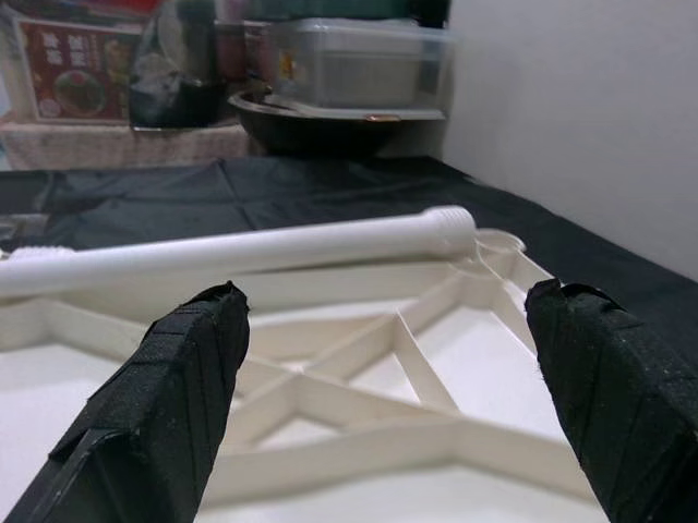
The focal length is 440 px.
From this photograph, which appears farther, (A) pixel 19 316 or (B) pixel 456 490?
(A) pixel 19 316

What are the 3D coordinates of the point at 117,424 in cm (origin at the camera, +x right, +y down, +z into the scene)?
(-3.0, 2.2, 5.8)

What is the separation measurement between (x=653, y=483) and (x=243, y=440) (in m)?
0.193

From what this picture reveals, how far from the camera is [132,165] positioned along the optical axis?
0.975 m

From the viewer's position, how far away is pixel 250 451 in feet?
0.646

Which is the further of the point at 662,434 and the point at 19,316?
the point at 19,316

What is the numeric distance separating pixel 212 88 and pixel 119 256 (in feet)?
2.765

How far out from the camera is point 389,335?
293 millimetres

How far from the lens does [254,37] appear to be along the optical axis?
108.3cm

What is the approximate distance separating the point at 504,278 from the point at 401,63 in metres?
0.548

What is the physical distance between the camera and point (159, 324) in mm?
80

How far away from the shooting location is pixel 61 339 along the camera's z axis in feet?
0.976

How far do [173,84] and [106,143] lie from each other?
19.2 cm

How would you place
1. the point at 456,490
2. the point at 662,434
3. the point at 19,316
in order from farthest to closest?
the point at 19,316 → the point at 456,490 → the point at 662,434

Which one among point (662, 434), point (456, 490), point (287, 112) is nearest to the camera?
point (662, 434)

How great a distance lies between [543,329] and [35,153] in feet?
3.487

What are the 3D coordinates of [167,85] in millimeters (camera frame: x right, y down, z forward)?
(-392, -369, 964)

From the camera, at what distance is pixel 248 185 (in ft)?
2.234

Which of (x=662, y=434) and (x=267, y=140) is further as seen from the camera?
(x=267, y=140)

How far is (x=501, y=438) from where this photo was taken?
0.207 meters

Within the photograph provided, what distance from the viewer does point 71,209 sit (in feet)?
1.759

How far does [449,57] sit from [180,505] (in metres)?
0.876

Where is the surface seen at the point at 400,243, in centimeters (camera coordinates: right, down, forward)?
(4.4, -1.0, 37.0)
